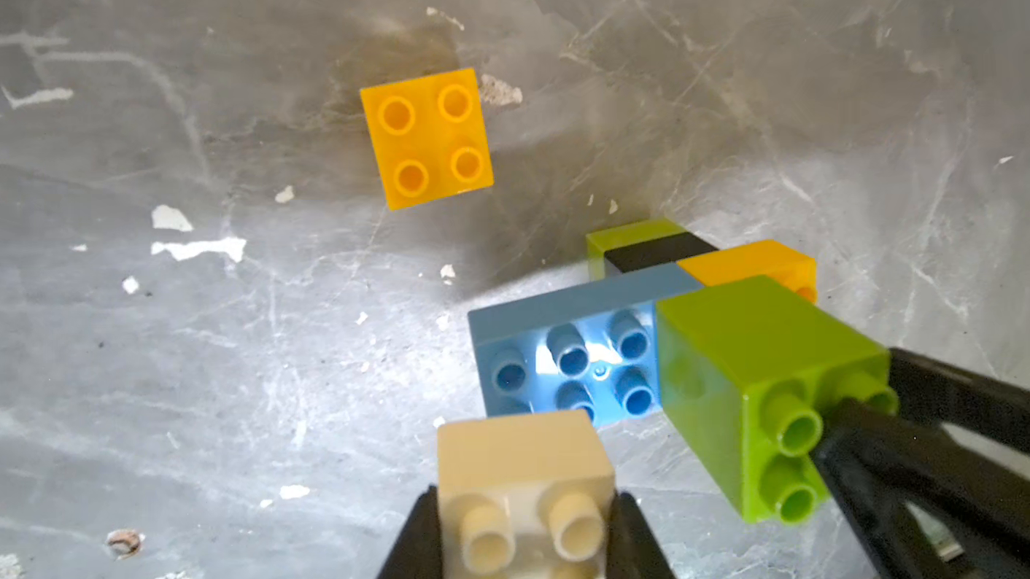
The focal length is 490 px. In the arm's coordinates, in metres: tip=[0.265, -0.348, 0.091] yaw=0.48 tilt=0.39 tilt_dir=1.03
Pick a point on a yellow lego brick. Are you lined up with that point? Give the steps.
Yellow lego brick: at (421, 114)
Spot straight below the gripper: (515, 524)
Offset right in the image ~ -0.005 m
Offset up in the image ~ 0.071 m
Image right, in the arm's axes = (cos(yaw), sin(yaw)) = (cos(0.48), sin(0.48)) = (0.887, 0.462)
Image up, in the arm's axes = (-sin(yaw), cos(yaw)) = (-0.462, 0.887)
Move = offset right * image right + offset up * image up = -0.005 * (0.887, 0.462) + 0.071 * (-0.462, 0.887) = (-0.037, 0.061) m
New position = tip + move = (0.265, -0.348) + (-0.037, 0.061) = (0.228, -0.287) m
Distance to move = sqrt((-0.037)**2 + 0.061**2) = 0.071 m
Lined up (within 0.02 m)? 0.071 >= 0.02, so no
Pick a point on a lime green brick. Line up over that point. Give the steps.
Lime green brick: at (761, 362)
Spot straight below the gripper: (515, 524)
Offset right in the image ~ 0.052 m
Offset up in the image ~ 0.026 m
Image right, in the arm's axes = (cos(yaw), sin(yaw)) = (cos(0.48), sin(0.48)) = (0.887, 0.462)
Image up, in the arm's axes = (-sin(yaw), cos(yaw)) = (-0.462, 0.887)
Move = offset right * image right + offset up * image up = 0.052 * (0.887, 0.462) + 0.026 * (-0.462, 0.887) = (0.034, 0.047) m
New position = tip + move = (0.265, -0.348) + (0.034, 0.047) = (0.299, -0.301) m
Distance to move = sqrt(0.034**2 + 0.047**2) = 0.058 m
Lined up before the move (within 0.02 m)? 0.058 >= 0.02, so no
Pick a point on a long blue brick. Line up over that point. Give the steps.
Long blue brick: at (567, 347)
Spot straight below the gripper: (515, 524)
Offset right in the image ~ 0.023 m
Offset up in the image ~ 0.018 m
Image right, in the arm's axes = (cos(yaw), sin(yaw)) = (cos(0.48), sin(0.48)) = (0.887, 0.462)
Image up, in the arm's axes = (-sin(yaw), cos(yaw)) = (-0.462, 0.887)
Move = offset right * image right + offset up * image up = 0.023 * (0.887, 0.462) + 0.018 * (-0.462, 0.887) = (0.012, 0.027) m
New position = tip + move = (0.265, -0.348) + (0.012, 0.027) = (0.277, -0.321) m
Distance to move = sqrt(0.012**2 + 0.027**2) = 0.030 m
Lined up before the move (within 0.02 m)? 0.030 >= 0.02, so no
